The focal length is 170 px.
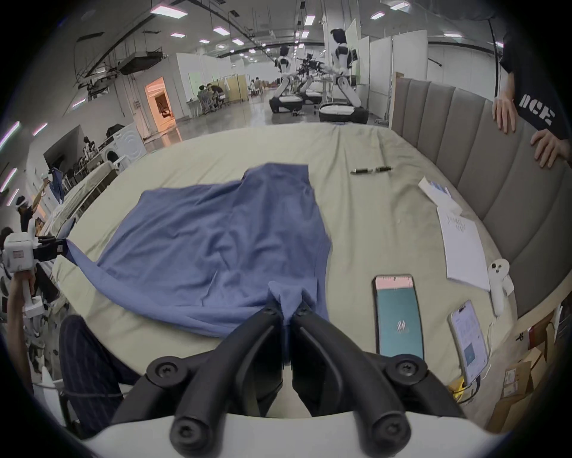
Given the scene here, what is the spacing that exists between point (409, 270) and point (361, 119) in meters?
2.443

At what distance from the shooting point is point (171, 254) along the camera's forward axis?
308 mm

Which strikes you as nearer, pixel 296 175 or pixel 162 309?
pixel 162 309

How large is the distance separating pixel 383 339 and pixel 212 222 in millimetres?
389

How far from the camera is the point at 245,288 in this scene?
259mm

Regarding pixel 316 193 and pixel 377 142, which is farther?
pixel 377 142

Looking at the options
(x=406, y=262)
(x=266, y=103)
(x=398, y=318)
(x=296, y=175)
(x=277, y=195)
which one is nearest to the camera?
(x=398, y=318)

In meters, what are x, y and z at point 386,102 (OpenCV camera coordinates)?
(1.874, -2.361, 2.206)

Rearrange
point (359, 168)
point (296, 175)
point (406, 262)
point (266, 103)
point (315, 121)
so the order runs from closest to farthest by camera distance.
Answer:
1. point (406, 262)
2. point (296, 175)
3. point (359, 168)
4. point (315, 121)
5. point (266, 103)

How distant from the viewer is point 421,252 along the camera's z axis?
26.8cm

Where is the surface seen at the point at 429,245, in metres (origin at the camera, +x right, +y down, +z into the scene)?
(0.304, 0.035, 0.273)

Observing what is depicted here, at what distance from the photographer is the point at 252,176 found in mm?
384

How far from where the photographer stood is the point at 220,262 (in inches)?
11.42

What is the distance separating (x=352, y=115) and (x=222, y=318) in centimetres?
254.8

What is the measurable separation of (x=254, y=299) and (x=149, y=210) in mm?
460

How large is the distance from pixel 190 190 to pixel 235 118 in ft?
14.223

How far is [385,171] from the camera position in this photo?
45.1cm

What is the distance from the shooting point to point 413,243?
284 mm

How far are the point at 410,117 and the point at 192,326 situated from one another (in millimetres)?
1083

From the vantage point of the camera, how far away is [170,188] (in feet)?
1.646

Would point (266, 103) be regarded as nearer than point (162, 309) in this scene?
No

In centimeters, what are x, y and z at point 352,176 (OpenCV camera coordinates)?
(18.9, -15.1, 44.5)

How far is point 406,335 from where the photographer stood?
6.99 inches
